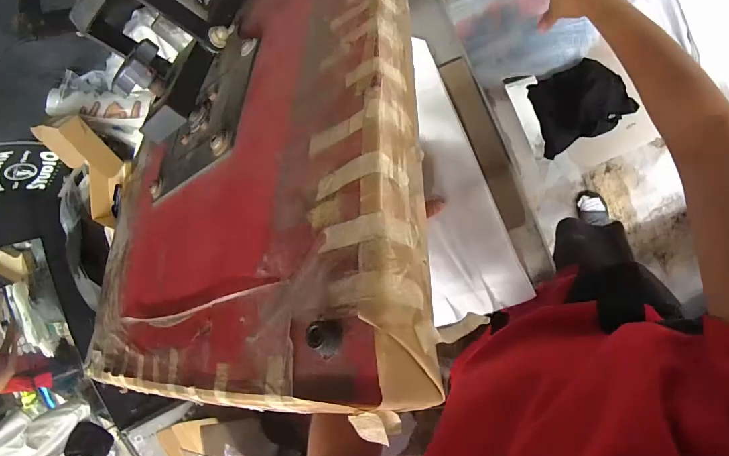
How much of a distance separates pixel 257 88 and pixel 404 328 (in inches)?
8.77

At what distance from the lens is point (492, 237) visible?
0.513m

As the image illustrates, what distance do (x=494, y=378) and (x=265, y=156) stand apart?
0.976ft

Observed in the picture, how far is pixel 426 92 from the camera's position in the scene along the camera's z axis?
49.6cm

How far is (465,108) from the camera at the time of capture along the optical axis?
19.04 inches

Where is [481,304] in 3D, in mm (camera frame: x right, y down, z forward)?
(158, 108, 552)

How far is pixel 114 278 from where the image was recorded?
1.240 ft

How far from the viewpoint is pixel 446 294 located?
57.2cm

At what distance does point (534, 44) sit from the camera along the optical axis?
0.522 meters

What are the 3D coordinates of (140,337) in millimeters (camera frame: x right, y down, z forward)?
(-182, 92, 291)

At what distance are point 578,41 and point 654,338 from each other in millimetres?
442

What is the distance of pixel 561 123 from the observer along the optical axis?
1.687 ft

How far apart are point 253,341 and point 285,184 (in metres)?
0.086

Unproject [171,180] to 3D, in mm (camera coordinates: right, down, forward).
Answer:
(-175, -37, 343)

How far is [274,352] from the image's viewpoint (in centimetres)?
18.6

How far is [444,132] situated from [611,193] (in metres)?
0.974

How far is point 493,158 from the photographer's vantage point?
481mm
